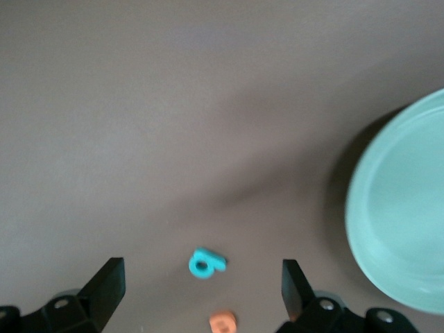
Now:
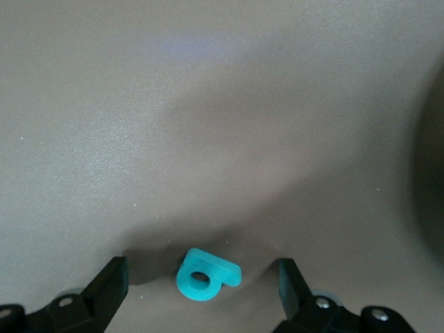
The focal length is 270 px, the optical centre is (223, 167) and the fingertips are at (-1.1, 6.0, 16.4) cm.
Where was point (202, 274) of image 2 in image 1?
[204, 262]
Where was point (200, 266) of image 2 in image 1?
[203, 258]
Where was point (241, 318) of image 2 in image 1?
[225, 288]
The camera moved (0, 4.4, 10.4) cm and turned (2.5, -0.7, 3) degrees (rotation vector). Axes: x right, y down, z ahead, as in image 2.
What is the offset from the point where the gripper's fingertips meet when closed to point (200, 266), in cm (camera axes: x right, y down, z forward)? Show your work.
In image 1: (203, 258)
Lens distortion: small, but the shift is too small to rely on once the turn is undone
Depth by eye ≈ 13.7 cm
Right of the camera = (x − centre x) × depth / focal length = (200 − 223) × 13.7 / 270 = -1.2 cm
Down from the camera = (y − centre y) × depth / focal length = (266 − 167) × 13.7 / 270 = 5.0 cm
Offset = (right, down, depth) − fingertips = (-1.2, 5.0, 13.7) − (-1.1, 6.0, 16.4) = (-0.1, -1.0, -2.7) cm
Between the fingers? maybe
